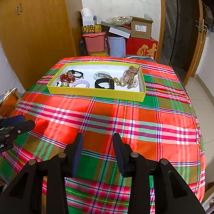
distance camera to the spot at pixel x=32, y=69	76 centimetres.
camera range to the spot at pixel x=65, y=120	22 centimetres.
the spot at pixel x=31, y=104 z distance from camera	26 centimetres.
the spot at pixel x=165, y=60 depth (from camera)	145 centimetres.
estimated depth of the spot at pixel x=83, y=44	82 centimetres.
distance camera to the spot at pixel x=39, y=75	84 centimetres.
